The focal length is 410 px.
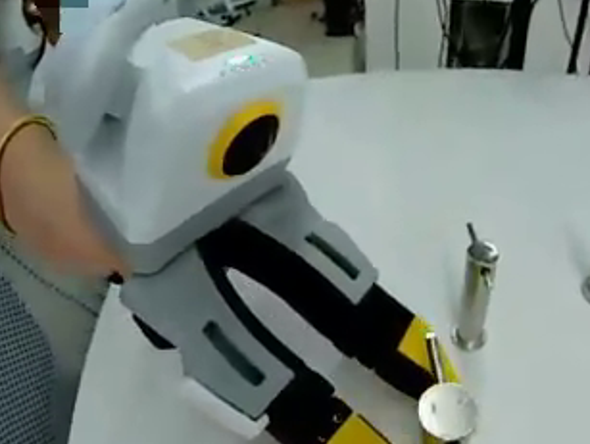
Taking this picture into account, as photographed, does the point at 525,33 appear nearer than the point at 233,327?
No

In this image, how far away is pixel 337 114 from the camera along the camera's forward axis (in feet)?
1.340

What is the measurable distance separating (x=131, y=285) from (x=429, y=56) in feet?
7.094

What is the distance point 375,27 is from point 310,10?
2.727 metres

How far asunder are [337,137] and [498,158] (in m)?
0.145

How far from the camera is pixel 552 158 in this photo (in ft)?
0.967

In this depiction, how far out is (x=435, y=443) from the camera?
103mm

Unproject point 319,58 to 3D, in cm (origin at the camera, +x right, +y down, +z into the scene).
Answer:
(11.4, -118.7, 282.2)

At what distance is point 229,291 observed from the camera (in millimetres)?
140

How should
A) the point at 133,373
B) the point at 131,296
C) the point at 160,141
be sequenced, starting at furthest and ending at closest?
the point at 133,373 > the point at 131,296 > the point at 160,141

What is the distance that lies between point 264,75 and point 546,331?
184mm

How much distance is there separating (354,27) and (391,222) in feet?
10.933

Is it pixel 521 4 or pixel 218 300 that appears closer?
pixel 218 300

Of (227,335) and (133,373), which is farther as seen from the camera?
(133,373)

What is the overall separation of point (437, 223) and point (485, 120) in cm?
16.9

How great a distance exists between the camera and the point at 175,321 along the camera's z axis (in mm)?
125

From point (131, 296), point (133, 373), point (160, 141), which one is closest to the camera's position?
point (160, 141)

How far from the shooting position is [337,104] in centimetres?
42.8

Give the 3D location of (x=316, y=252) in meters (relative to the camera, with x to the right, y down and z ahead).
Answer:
(0.008, 0.012, 0.160)

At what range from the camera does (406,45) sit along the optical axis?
6.457 feet

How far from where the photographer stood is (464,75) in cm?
45.5

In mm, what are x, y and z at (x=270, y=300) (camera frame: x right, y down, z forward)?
(-16, 45, 237)

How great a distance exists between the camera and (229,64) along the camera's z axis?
0.101 m
